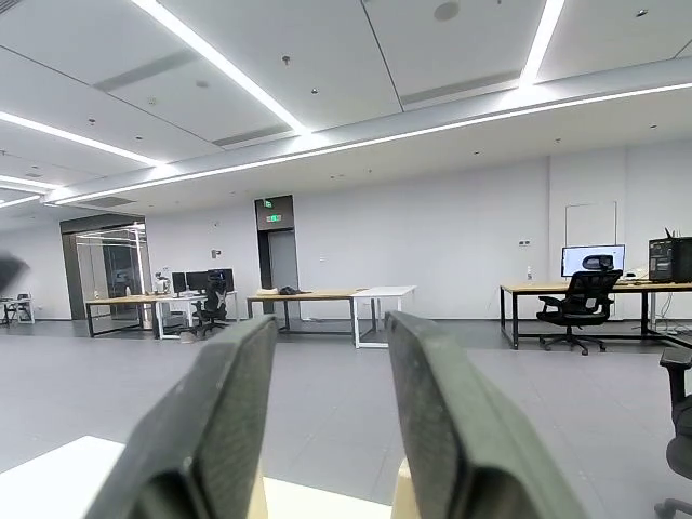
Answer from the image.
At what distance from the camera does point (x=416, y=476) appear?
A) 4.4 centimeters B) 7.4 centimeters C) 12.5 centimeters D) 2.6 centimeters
B
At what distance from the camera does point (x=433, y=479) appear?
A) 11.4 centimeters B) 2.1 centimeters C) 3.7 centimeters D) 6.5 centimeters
D
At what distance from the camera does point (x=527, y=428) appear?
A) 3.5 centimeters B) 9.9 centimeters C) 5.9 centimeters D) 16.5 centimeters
C
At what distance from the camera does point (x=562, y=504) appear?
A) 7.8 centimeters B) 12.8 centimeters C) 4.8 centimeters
C
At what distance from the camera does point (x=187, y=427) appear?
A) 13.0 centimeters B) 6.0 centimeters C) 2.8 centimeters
B
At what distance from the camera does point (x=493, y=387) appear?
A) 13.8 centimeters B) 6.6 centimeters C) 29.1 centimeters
B
